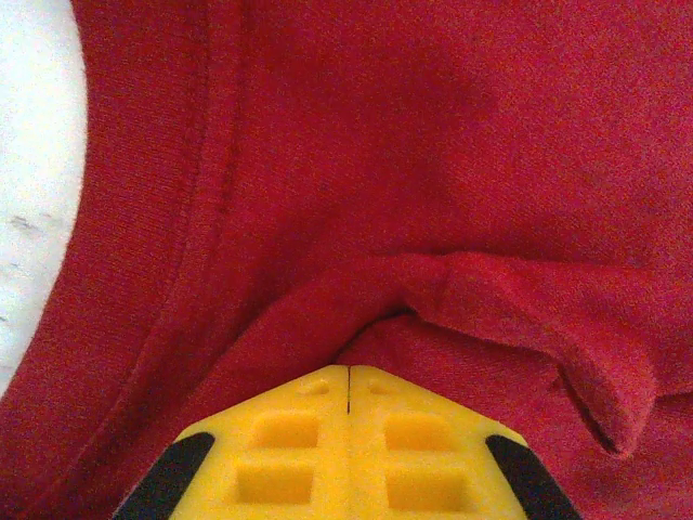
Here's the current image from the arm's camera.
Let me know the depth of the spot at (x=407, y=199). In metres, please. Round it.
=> 0.09 m
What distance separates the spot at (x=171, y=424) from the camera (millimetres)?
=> 92 mm
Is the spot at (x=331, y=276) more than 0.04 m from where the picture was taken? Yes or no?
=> yes
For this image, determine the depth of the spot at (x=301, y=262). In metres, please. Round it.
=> 0.09 m
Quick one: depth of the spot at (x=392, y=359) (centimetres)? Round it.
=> 9 cm
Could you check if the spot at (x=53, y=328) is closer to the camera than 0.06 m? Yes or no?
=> no
